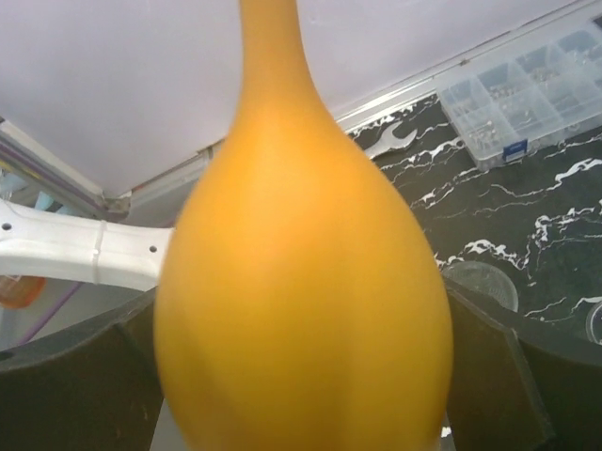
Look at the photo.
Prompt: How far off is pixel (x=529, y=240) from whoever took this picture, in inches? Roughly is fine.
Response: I'd estimate 17in.

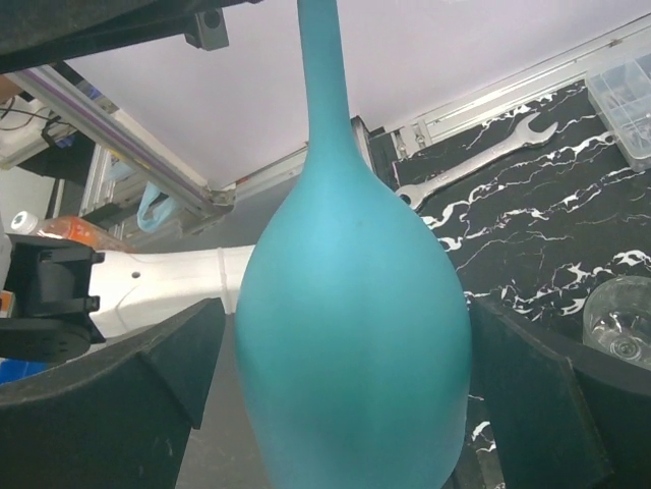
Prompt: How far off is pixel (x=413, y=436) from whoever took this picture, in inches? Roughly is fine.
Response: I'd estimate 4in.

